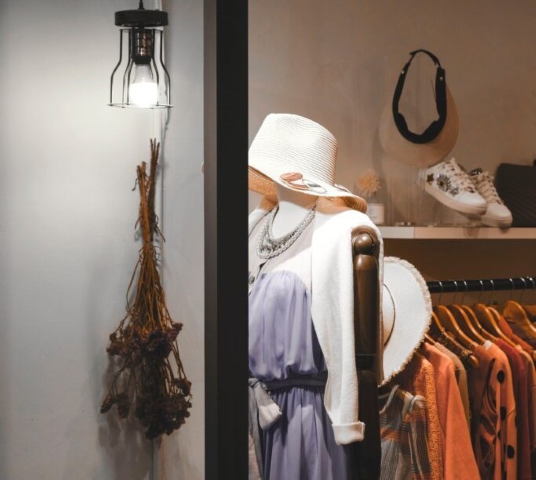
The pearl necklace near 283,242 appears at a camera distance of 266 centimeters.
